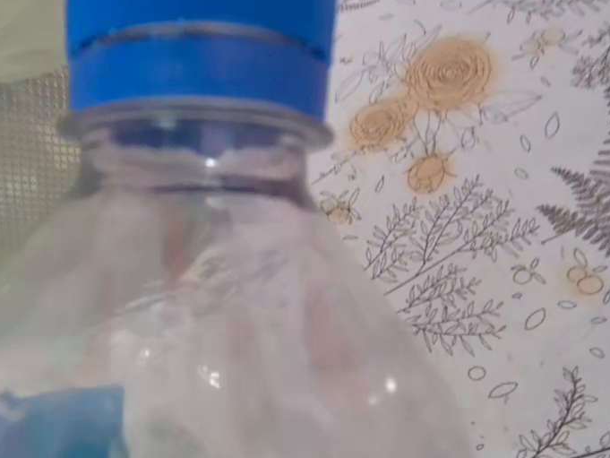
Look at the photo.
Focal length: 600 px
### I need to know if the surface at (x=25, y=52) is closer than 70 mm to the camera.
No.

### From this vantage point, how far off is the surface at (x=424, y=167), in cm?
33.0 cm.

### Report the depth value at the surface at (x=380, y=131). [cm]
34.5 cm.

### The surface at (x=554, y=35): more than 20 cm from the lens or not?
Yes.

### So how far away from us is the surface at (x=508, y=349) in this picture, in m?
0.279 m.

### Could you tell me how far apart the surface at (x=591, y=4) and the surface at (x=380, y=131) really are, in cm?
11.1 cm.

